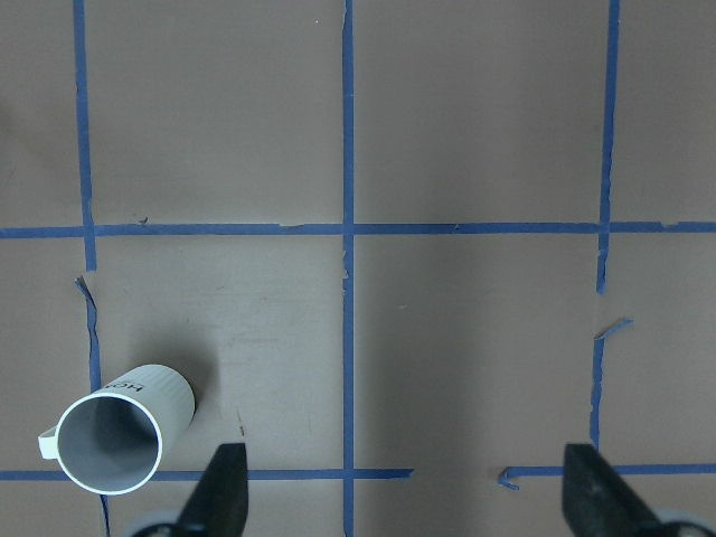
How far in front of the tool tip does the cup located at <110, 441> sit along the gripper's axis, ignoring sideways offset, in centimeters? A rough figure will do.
28 cm.
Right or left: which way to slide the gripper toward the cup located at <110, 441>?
Left.
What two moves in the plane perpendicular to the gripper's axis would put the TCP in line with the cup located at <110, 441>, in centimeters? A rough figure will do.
Left by 23 cm / down by 12 cm.
